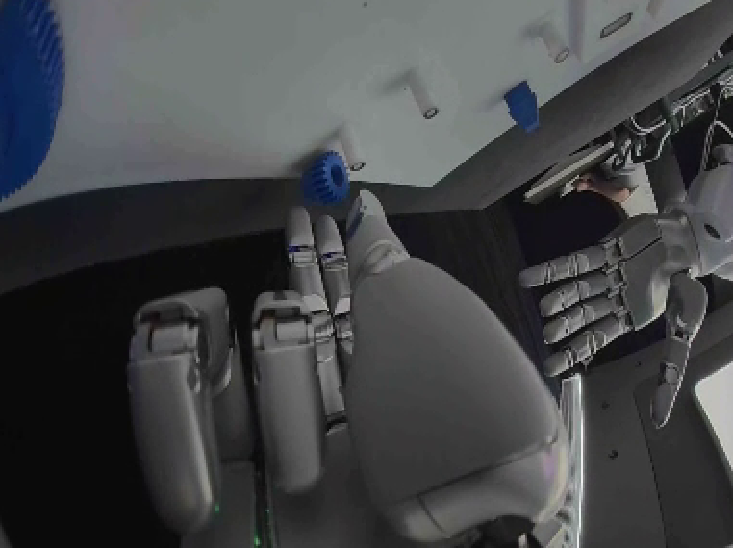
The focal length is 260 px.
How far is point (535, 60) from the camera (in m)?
0.129
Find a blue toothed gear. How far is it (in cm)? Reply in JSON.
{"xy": [326, 181], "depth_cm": 12.7}
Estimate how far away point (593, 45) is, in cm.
11.3
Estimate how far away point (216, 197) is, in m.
0.112
